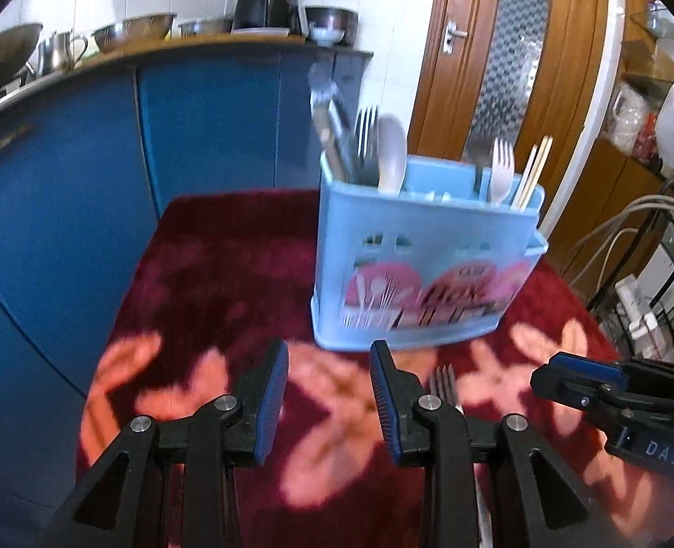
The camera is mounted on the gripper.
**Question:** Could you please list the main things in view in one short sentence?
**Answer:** In view are a light blue cutlery holder with utensils, a loose fork, a dark red patterned cloth, blue cabinets, metal bowls, a wooden door and black gripper fingers.

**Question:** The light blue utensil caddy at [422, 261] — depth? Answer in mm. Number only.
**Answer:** 178

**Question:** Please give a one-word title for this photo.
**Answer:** Kitchen

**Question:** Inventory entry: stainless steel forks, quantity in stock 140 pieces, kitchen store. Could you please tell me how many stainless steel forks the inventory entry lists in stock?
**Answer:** The entry lists 140 pieces in stock.

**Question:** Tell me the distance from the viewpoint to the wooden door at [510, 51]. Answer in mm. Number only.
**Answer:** 900

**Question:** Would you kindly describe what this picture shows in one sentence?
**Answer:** A black gripper reaches over a dark red cloth with a pale floral pattern, where a fork lies near a light blue holder full of cutlery, with blue cabinets and a wooden door behind.

